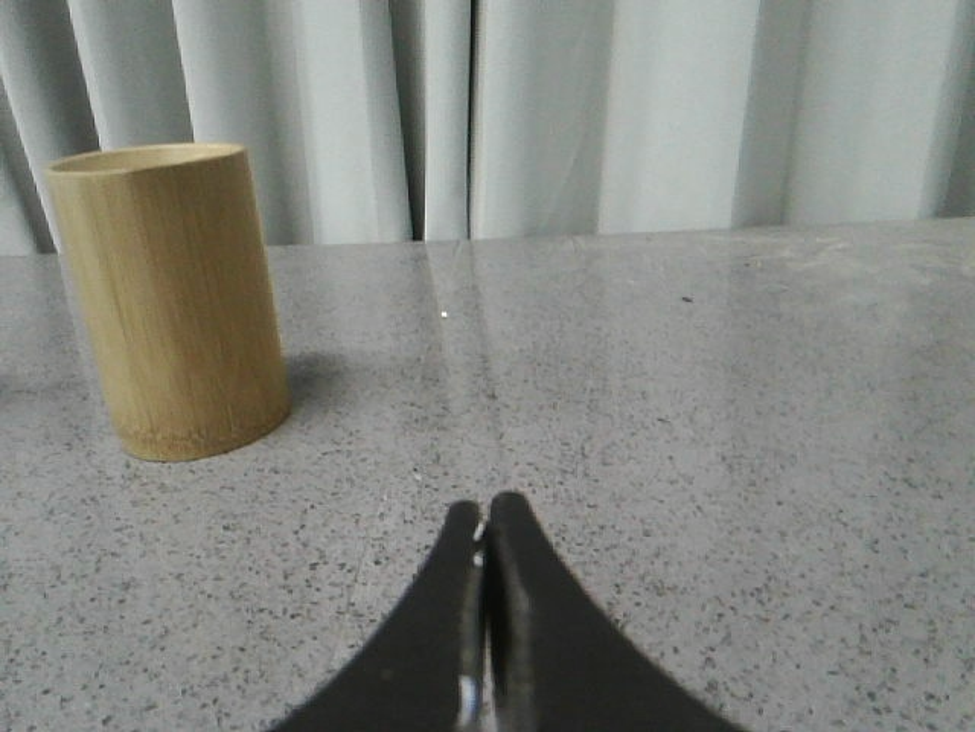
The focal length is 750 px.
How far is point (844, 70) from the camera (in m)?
0.636
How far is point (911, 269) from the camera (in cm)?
53.3
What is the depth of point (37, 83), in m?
0.659
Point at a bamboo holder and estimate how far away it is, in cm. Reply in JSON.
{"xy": [157, 220], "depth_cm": 29.3}
